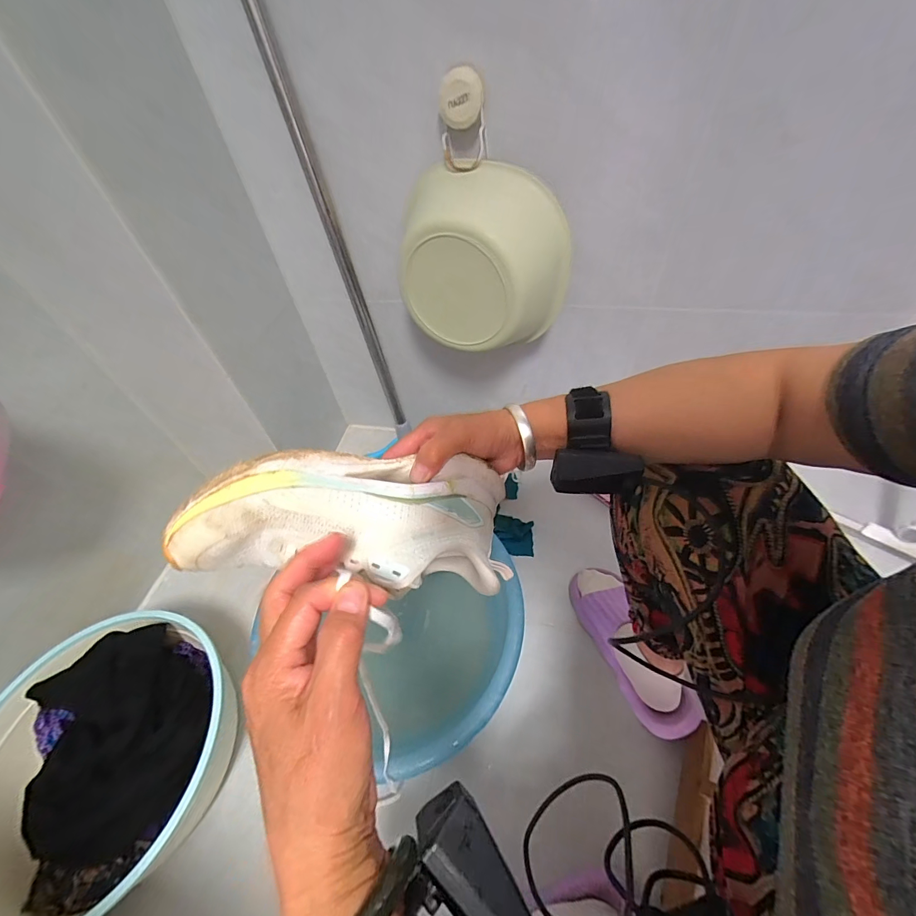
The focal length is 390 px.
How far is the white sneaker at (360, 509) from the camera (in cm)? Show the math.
Edge pixels: (168, 522), (493, 535)
True span parallel to the image plane: about 24.9 cm
Apparent span = sqrt((493 - 168)^2 + (535 - 522)^2) = 325 px
Distance = focal length * true span / apparent span = 390 * 24.9 / 325 = 29.9 cm
